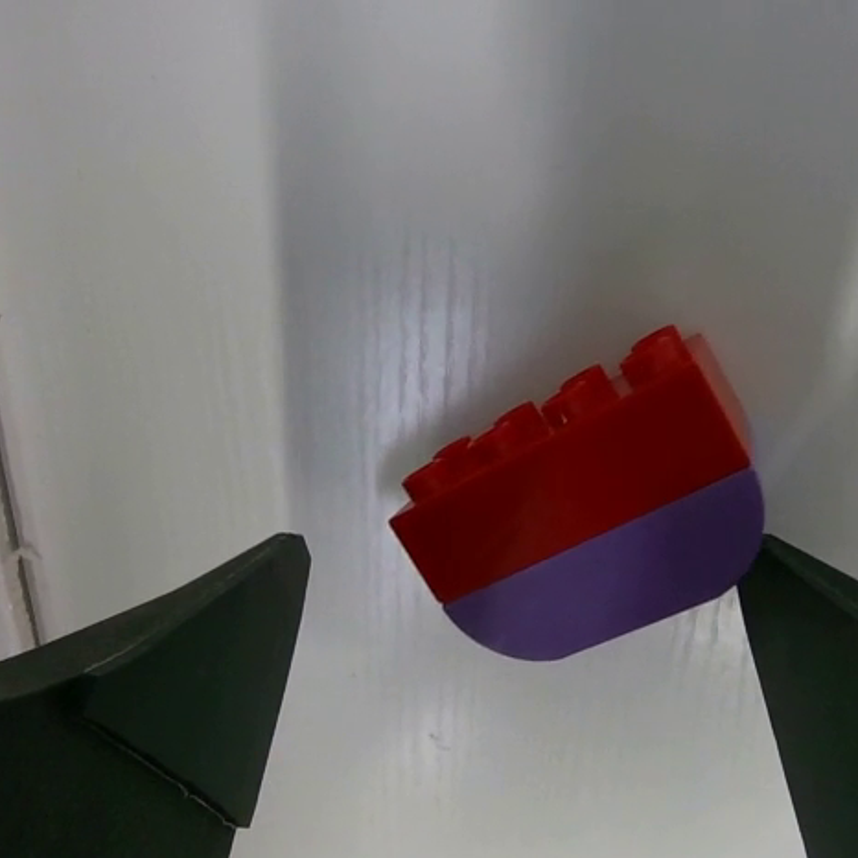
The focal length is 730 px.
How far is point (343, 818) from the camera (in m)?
0.20
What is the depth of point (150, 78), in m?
0.15
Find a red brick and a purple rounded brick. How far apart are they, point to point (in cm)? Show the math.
Red brick: pixel (566, 470), depth ≈ 11.9 cm
Purple rounded brick: pixel (612, 573), depth ≈ 12.3 cm
Offset in the image plane ≈ 1.9 cm
Depth offset = 12.3 - 11.9 = 0.4 cm
Distance = sqrt(offset in the image plane^2 + depth offset^2) = sqrt(1.9^2 + 0.4^2) = 1.9 cm
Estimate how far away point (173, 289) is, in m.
0.16
